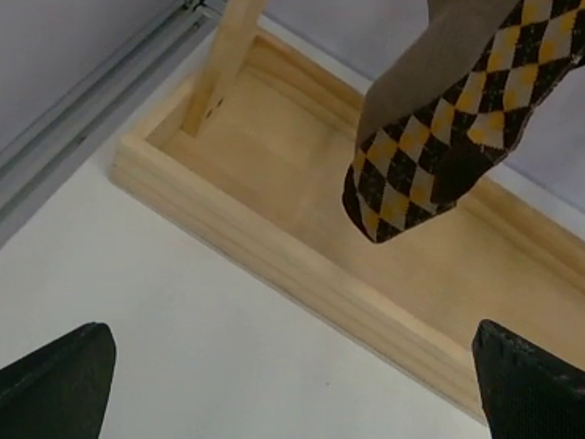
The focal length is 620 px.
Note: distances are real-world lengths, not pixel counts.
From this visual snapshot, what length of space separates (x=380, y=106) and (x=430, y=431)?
265 mm

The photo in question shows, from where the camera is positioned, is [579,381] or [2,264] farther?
[2,264]

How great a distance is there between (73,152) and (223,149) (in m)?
0.14

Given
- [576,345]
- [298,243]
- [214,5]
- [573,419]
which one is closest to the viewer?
[573,419]

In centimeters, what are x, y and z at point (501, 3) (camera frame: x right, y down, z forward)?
(11.9, -12.2, 35.8)

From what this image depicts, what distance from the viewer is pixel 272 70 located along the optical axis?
66.2 cm

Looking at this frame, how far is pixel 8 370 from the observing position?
11.1 centimetres

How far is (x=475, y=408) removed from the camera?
516mm

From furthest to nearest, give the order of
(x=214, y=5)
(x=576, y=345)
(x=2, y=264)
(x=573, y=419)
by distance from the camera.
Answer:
(x=214, y=5)
(x=576, y=345)
(x=2, y=264)
(x=573, y=419)

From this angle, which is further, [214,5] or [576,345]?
[214,5]

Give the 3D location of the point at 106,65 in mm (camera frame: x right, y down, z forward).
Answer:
(-193, -159, 646)

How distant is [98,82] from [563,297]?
53.4 cm

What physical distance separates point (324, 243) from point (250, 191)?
84mm

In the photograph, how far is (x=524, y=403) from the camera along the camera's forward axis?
0.11 meters

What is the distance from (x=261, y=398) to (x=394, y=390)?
12.0 centimetres

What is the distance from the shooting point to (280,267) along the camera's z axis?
507mm

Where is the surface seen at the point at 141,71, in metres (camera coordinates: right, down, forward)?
(-0.158, -0.154, 0.655)

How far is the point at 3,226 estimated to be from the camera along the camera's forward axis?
1.553ft

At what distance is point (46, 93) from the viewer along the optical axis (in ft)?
1.86

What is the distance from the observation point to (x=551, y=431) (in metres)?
0.10

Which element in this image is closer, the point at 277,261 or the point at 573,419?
the point at 573,419

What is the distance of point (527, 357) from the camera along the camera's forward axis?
0.377 feet

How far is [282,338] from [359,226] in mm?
112
